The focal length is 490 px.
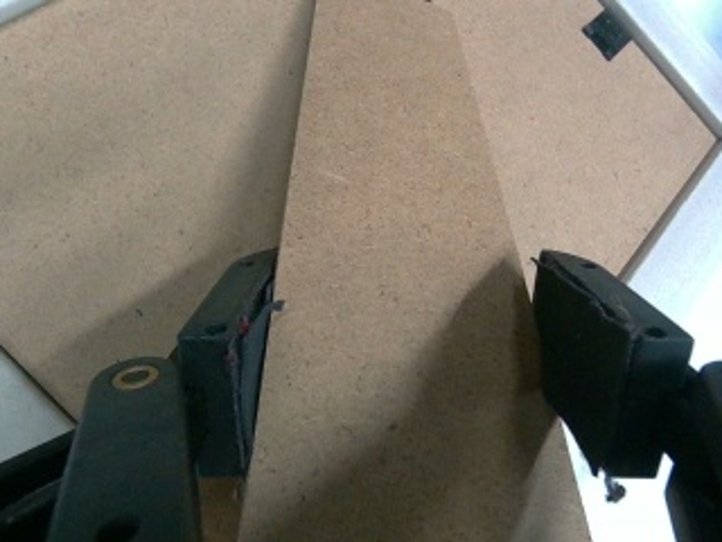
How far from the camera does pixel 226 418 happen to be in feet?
0.247

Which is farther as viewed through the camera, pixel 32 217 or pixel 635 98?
pixel 635 98

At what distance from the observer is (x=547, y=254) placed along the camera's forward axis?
4.05 inches

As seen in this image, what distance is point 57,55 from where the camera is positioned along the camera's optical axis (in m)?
0.134

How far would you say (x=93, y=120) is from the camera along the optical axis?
0.133 meters

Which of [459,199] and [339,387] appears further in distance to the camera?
[459,199]

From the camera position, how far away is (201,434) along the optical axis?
0.075 meters

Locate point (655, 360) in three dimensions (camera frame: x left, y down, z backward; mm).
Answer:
(-43, 13, -71)

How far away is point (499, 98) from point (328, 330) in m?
0.124

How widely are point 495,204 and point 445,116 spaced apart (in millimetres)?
36

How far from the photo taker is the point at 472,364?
0.094 metres

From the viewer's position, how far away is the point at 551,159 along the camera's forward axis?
0.572ft

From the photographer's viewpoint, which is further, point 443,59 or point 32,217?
point 443,59

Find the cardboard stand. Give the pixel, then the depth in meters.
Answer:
(395, 283), 0.100 meters

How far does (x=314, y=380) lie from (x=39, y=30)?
0.416 feet

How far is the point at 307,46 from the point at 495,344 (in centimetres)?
11.5

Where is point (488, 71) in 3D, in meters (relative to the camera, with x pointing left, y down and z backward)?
(-0.046, -0.072, -0.176)

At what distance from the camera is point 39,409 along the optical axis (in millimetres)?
113
